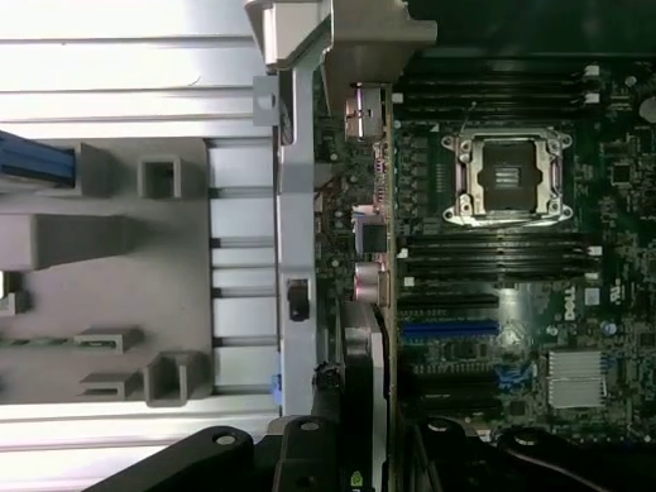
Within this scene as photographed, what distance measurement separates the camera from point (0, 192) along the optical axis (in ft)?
1.263

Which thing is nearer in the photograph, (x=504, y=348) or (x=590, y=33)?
(x=590, y=33)

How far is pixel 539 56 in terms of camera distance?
0.371 metres

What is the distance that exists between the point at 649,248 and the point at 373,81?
0.349 metres

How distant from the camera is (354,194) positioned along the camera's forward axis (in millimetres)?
381

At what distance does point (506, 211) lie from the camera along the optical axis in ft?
1.247

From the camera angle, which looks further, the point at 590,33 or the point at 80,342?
the point at 80,342

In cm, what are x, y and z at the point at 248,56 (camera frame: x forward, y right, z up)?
(39.4, -6.3, 15.1)

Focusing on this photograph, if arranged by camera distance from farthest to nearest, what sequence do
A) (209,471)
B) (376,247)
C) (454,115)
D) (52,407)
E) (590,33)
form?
(52,407)
(454,115)
(590,33)
(376,247)
(209,471)

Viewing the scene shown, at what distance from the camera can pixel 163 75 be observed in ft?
1.297

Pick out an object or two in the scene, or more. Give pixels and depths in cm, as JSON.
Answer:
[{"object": "gpu", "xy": [378, 309], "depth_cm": 15.3}]

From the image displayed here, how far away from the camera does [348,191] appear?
1.250 feet

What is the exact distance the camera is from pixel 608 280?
0.386m

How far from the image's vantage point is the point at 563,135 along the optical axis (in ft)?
1.244

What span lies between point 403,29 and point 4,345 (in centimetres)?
39.1

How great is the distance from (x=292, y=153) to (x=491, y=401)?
265 mm

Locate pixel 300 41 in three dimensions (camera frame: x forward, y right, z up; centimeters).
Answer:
(23.2, -1.3, 9.6)

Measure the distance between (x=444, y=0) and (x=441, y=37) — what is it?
0.070m
